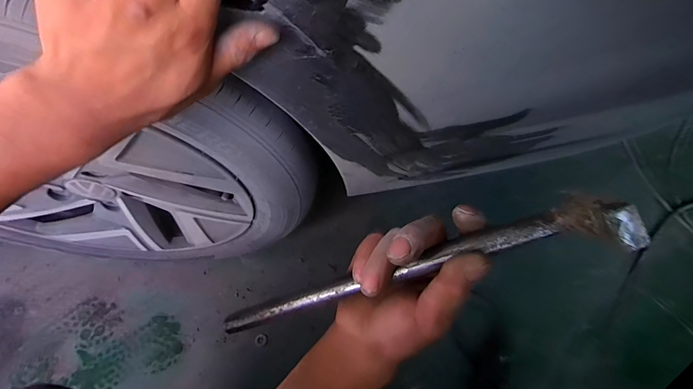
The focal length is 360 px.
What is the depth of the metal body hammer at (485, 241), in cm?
24.5
